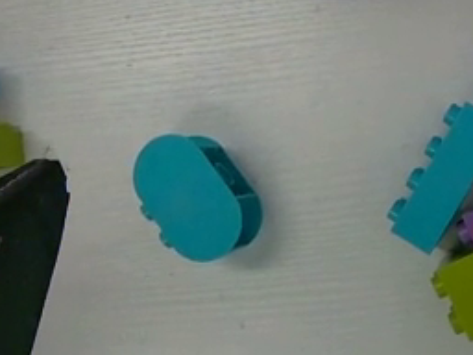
Where should a text box go to avoid covering the teal brick at pixel (446, 174), left or right?
Left

To move the view from the teal brick at pixel (446, 174) over to the teal oval lego at pixel (196, 195), should the camera pan left or right?
Left

